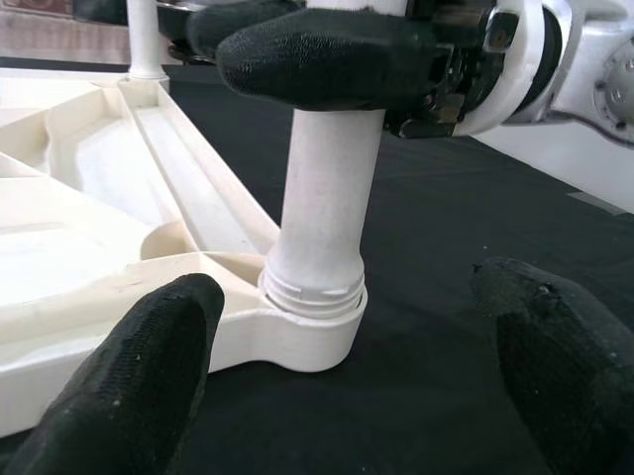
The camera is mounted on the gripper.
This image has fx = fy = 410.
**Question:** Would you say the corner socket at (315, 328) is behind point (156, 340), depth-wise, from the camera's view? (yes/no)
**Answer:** Yes.

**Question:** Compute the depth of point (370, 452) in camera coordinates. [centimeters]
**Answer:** 17.3

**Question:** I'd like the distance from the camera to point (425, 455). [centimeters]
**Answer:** 17.5

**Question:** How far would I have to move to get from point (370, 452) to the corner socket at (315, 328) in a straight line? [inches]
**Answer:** 2.3

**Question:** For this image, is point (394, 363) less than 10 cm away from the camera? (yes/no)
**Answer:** No.

